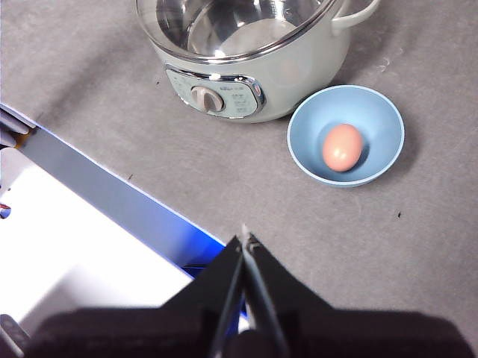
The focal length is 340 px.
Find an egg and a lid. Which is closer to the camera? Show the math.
Egg: at (342, 145), depth ≈ 37.5 cm
Lid: at (208, 31), depth ≈ 46.0 cm
Comparison: 37.5 < 46.0
Answer: egg
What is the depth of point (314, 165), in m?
0.398
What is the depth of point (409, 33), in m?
0.452
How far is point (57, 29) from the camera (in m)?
0.625
